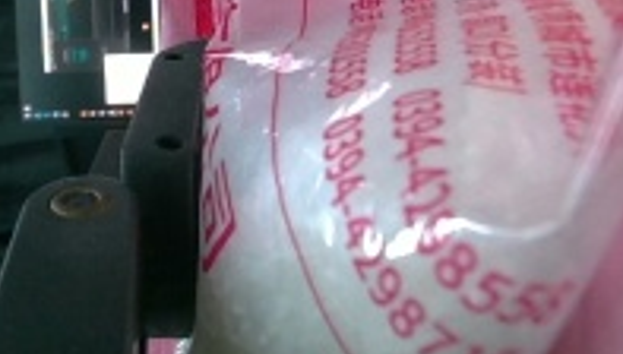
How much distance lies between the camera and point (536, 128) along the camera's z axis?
6.4 centimetres

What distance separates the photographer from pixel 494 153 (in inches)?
2.52

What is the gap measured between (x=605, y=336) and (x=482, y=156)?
0.060 feet

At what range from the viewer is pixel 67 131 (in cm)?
208.3

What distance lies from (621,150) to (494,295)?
0.66 inches

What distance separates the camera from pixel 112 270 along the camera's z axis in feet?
0.222

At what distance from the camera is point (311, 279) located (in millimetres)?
70

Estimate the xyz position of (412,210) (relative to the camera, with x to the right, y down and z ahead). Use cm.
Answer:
(0.9, 0.3, 6.5)

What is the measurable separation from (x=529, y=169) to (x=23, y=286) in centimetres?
4.8

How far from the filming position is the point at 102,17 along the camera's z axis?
6.419ft

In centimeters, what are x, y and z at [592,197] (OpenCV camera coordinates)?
(2.4, 0.2, 6.2)

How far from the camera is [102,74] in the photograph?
2001 mm

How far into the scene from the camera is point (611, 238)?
0.062 m

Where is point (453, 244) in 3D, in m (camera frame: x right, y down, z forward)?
(0.012, 0.006, 0.063)

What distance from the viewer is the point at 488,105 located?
0.216 ft
